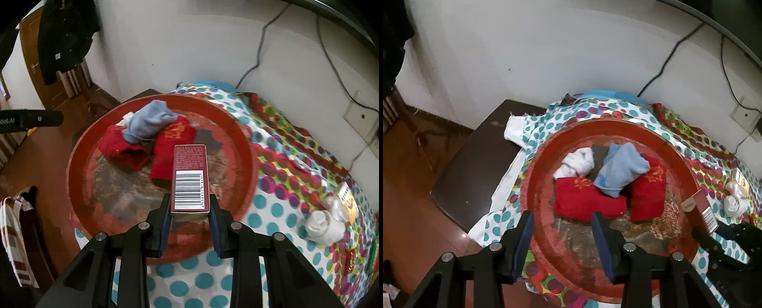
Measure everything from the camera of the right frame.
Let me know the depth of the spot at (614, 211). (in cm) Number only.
20.4

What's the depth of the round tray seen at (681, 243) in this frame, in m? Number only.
0.223

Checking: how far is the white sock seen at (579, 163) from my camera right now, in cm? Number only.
26.2

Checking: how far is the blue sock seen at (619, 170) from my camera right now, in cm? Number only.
22.0

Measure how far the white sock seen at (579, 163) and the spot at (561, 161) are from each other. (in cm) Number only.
5.3

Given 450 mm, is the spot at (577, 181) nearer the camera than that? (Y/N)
Y

